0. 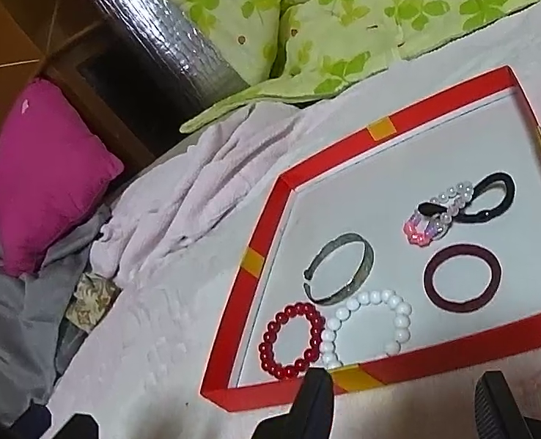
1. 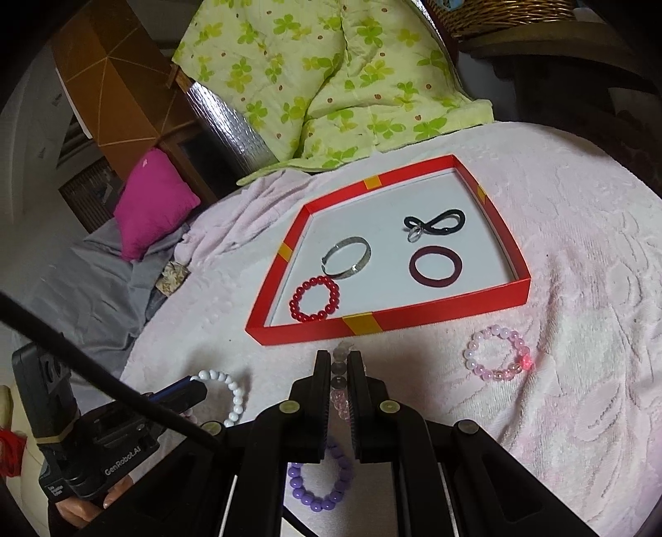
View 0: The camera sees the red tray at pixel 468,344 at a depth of 199 mm.
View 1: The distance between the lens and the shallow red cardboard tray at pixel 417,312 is 185 mm.
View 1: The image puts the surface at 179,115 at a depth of 756 mm.
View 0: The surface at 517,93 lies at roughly 350 mm from the camera.
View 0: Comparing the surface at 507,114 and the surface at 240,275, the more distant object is the surface at 240,275.
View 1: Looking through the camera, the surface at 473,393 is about 143 mm away.
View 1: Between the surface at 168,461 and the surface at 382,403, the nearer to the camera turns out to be the surface at 168,461.
